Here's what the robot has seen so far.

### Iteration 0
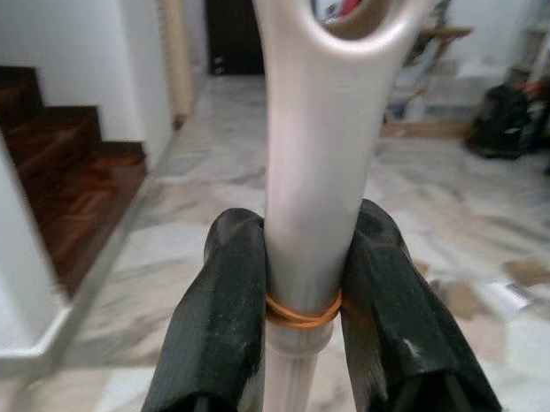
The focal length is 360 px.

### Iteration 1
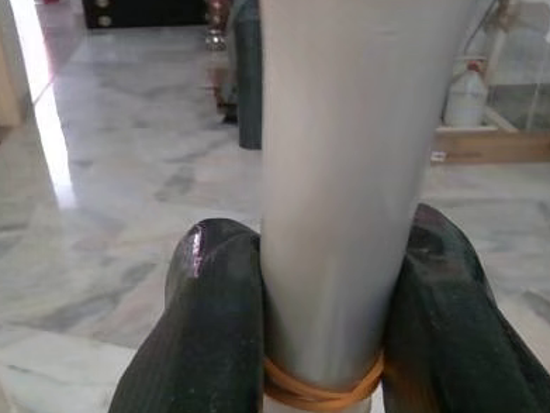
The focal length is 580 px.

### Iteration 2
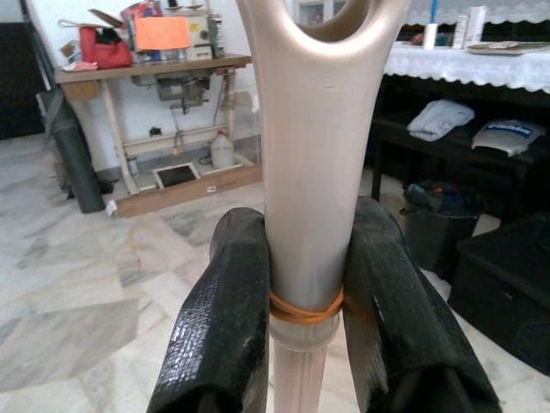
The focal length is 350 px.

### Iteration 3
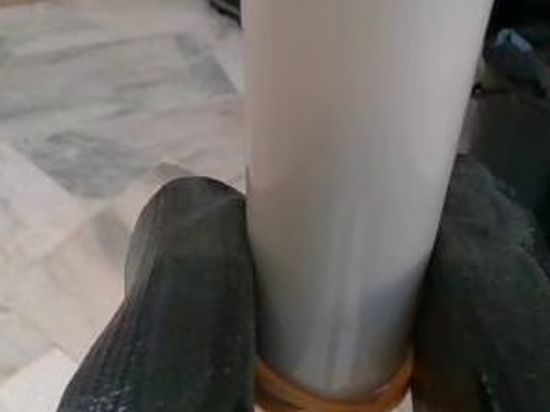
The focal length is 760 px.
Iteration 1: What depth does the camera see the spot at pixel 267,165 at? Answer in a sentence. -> Its depth is about 9.8 cm.
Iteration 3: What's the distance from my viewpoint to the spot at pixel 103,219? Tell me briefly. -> Maybe 123.1 cm.
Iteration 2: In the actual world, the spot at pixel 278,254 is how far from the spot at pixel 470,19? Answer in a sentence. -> The distance is about 163.5 cm.
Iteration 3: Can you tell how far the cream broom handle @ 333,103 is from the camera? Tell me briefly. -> Roughly 6.5 cm from the viewpoint.
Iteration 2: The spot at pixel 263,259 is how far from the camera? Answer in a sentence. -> The camera is 7.8 cm from the spot at pixel 263,259.
